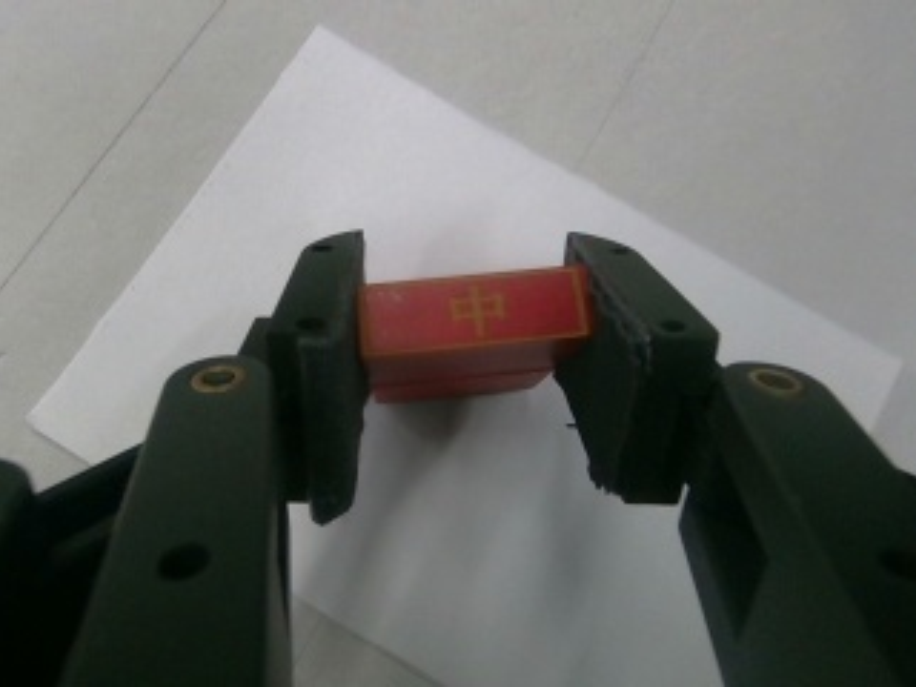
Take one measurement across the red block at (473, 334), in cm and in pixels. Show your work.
True size: about 3.6 cm
Opposite edges: (362, 344), (590, 324)
Apparent size = sqrt((590 - 362)^2 + (344 - 324)^2) = 229 px
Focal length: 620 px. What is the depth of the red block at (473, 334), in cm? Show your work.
Depth = focal length * true size / apparent size = 620 * 3.6 / 229 = 9.7 cm
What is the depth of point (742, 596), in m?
0.071
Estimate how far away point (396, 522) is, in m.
0.122
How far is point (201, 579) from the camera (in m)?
0.051
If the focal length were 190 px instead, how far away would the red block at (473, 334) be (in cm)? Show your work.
Depth = focal length * true size / apparent size = 190 * 3.6 / 229 = 3.0 cm
